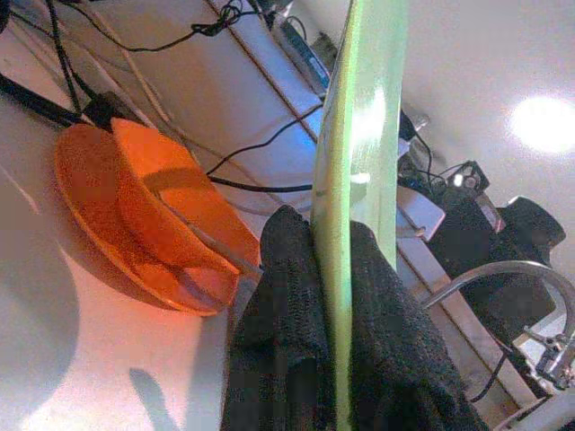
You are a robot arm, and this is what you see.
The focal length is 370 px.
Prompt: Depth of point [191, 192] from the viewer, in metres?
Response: 0.415 metres

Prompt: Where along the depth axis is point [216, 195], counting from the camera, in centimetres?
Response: 43.6 centimetres

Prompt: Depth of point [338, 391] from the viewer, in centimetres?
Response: 6.3 centimetres

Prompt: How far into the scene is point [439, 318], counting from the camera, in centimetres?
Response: 63.6 centimetres

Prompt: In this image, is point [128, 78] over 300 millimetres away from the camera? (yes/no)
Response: Yes

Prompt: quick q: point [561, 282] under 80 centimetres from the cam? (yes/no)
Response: Yes

